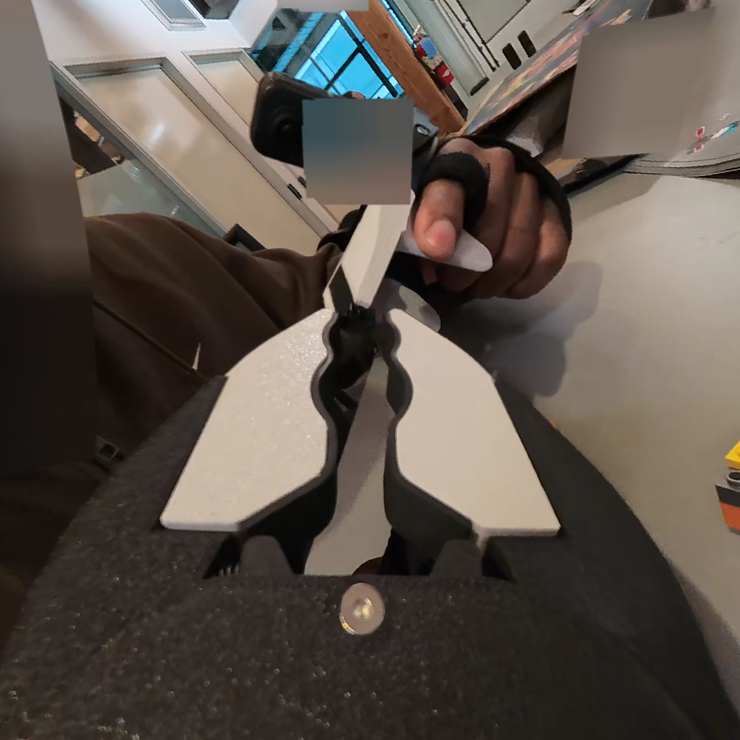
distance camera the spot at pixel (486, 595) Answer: 55 mm
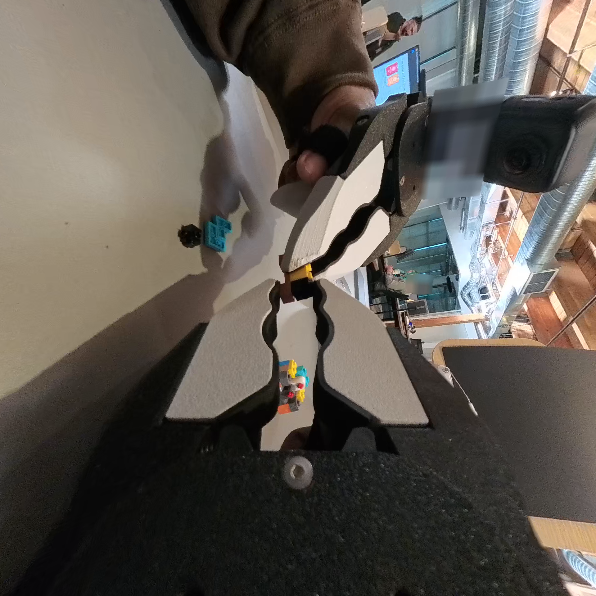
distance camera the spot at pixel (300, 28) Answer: 168 mm
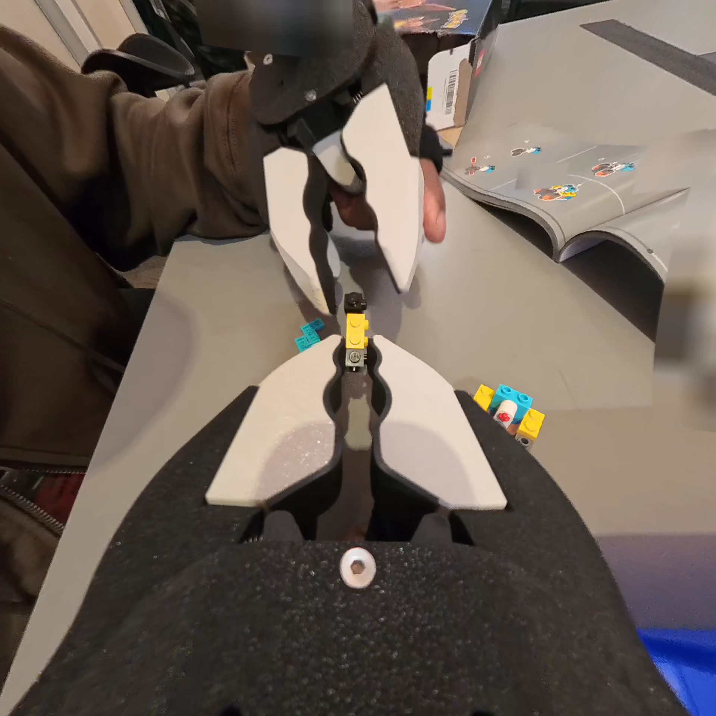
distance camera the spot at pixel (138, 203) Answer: 283 mm
